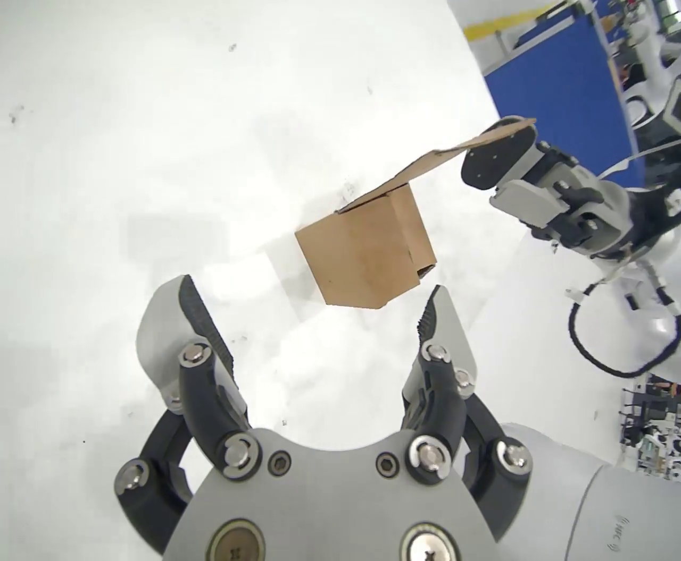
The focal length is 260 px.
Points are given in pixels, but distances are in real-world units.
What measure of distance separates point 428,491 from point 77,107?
28.5cm

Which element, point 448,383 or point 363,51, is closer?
point 448,383

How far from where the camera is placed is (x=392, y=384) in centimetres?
31.3

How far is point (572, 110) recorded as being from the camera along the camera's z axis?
730 mm

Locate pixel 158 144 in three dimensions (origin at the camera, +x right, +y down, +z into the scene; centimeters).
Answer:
(-13.3, -11.0, 18.9)

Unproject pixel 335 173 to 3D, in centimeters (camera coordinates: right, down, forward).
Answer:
(0.5, -12.2, 27.2)

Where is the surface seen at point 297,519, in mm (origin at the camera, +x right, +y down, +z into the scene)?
(-7, 48, 50)

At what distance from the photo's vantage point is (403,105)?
325 mm

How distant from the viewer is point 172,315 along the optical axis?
0.262ft

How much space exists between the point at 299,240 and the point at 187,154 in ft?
0.379

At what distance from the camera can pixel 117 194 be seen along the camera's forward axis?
175 millimetres

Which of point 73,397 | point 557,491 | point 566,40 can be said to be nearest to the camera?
point 73,397

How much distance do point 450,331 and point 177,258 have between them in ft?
0.649

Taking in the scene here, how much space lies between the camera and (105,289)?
172mm

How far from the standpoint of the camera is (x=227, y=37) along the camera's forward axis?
8.40 inches

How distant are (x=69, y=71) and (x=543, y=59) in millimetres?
1144

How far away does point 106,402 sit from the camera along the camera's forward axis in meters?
0.171

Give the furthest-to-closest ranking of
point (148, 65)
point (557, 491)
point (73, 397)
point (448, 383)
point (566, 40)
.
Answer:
1. point (566, 40)
2. point (557, 491)
3. point (148, 65)
4. point (73, 397)
5. point (448, 383)

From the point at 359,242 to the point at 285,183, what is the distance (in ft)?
0.341

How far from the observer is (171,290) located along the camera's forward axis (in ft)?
0.288

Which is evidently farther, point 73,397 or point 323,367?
point 323,367

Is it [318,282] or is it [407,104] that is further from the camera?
[407,104]

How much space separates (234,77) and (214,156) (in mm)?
79
